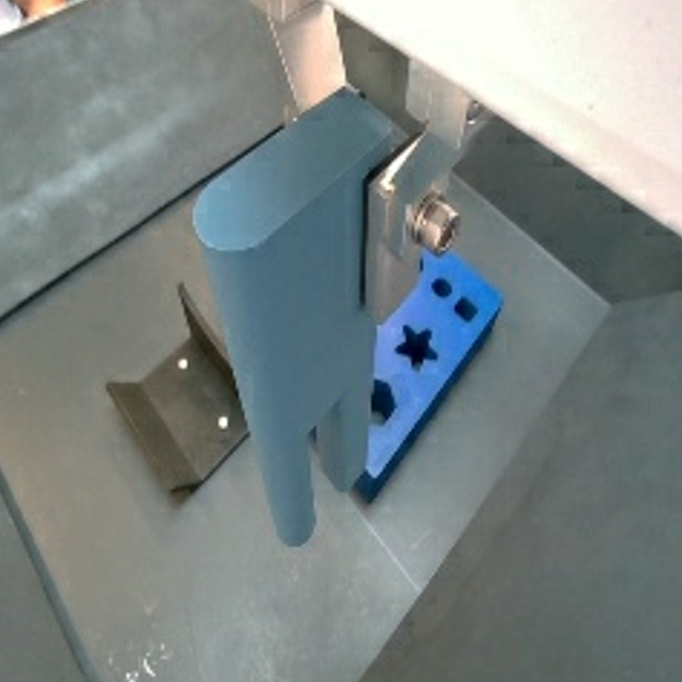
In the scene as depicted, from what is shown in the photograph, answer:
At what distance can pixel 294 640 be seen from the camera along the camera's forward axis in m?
0.396

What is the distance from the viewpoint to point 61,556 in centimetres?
41.7

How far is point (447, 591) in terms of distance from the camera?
39.5 centimetres

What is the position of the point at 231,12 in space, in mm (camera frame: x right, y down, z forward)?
(-162, -365, 664)

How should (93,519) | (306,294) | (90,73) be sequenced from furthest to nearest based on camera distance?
(90,73) > (93,519) > (306,294)

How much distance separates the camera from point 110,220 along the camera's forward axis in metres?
0.583

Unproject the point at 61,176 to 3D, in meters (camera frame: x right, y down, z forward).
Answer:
(-0.348, -0.154, 0.554)

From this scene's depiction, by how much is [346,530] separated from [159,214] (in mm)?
415

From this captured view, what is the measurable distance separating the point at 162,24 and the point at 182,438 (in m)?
0.437

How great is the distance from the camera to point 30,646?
0.359m

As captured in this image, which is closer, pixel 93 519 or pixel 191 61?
pixel 93 519

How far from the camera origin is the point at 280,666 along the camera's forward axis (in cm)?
38.6

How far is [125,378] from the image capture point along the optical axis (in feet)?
1.652

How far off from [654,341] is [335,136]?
19.65 inches

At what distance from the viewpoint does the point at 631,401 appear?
436 mm

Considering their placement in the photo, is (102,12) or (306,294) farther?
(102,12)

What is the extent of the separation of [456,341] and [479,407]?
0.069 m

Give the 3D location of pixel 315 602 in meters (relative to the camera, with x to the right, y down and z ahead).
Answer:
(-0.024, 0.182, 0.410)

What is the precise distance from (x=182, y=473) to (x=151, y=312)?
7.15 inches

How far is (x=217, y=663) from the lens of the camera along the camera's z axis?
1.264ft

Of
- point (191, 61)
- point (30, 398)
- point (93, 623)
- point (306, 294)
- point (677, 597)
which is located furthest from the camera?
point (191, 61)

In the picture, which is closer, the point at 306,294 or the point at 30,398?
the point at 306,294

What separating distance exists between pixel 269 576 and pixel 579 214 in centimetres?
49.7
